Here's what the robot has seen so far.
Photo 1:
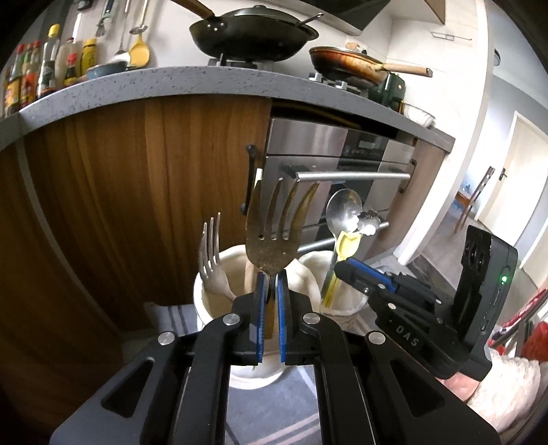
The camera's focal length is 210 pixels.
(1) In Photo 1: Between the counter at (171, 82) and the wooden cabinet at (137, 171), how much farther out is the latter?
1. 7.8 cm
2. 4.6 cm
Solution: 1
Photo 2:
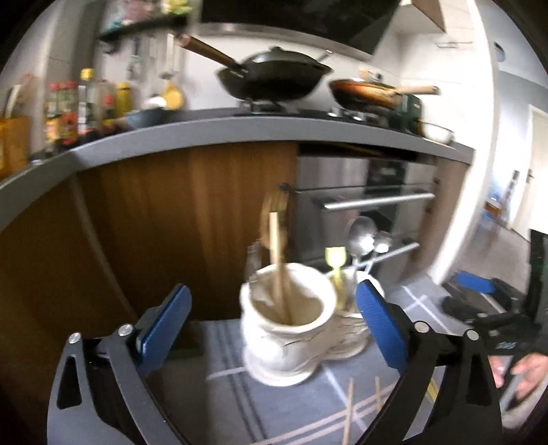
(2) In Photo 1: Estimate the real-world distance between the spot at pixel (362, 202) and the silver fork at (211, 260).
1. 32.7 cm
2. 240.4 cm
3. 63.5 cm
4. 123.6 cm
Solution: 3
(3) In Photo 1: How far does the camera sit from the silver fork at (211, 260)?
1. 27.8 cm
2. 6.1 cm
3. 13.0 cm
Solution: 3
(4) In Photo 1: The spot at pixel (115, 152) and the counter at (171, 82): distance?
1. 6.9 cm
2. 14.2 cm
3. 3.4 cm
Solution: 2
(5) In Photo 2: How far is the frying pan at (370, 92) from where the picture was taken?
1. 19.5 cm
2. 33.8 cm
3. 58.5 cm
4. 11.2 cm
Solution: 3
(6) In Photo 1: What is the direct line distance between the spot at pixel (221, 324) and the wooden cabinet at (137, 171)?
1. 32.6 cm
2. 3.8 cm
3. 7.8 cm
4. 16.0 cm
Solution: 1
